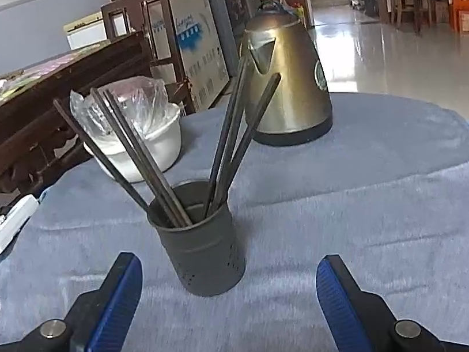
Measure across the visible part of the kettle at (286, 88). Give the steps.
Actual span ≈ 23.4 cm
Opposite edges: (282, 5), (290, 145)
Span in pixels = √((290 - 282)² + (145 - 5)²) = 140 px
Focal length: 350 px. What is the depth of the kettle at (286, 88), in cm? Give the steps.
Depth = focal length · actual span / span in pixels = 350 · 23.4 / 140 = 58.5 cm
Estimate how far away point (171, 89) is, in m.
1.661
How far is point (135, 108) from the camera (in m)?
0.548
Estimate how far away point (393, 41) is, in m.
3.142
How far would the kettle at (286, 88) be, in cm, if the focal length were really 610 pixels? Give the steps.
Depth = focal length · actual span / span in pixels = 610 · 23.4 / 140 = 102.0 cm
